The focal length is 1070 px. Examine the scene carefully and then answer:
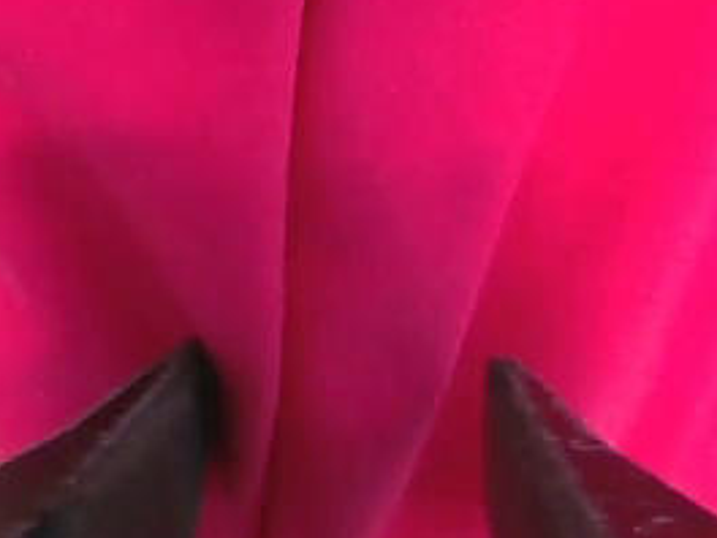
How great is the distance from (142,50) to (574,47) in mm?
69

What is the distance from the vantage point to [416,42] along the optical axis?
0.157 meters

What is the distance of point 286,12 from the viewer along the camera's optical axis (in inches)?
5.88

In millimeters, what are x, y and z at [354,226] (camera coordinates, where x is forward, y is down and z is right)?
(162, -6, -1)

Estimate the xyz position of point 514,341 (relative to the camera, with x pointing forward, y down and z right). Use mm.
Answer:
(181, 12, 27)

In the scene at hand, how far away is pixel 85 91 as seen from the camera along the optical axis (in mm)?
143

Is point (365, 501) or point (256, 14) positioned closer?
point (256, 14)

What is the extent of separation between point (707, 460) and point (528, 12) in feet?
0.337

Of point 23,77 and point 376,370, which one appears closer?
point 23,77

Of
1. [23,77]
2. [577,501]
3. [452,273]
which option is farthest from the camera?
[452,273]

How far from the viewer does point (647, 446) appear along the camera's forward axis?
20.2cm

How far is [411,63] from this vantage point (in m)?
0.158

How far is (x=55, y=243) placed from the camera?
14.7 centimetres

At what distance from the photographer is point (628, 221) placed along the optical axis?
18.3 centimetres

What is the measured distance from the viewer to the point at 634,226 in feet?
0.601

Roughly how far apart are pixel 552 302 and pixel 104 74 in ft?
0.276

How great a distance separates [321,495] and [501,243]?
5.0 centimetres

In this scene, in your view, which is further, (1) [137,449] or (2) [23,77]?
(2) [23,77]

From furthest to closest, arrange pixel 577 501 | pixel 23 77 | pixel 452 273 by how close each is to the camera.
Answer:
pixel 452 273, pixel 23 77, pixel 577 501

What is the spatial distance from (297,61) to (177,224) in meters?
0.029

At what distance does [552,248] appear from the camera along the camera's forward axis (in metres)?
0.180

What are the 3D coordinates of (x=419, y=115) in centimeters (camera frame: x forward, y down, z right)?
(16.0, -2.3, 0.9)
